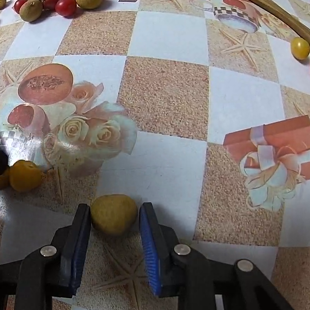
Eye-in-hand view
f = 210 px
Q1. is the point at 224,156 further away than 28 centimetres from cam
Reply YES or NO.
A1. NO

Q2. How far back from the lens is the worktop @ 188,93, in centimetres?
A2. approximately 15.0 centimetres

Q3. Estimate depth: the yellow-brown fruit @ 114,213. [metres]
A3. approximately 0.106 metres

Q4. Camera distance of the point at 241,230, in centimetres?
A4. approximately 12.6 centimetres

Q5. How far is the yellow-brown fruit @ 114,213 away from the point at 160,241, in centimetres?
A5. approximately 3.3 centimetres

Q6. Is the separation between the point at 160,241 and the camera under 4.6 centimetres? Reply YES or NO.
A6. NO

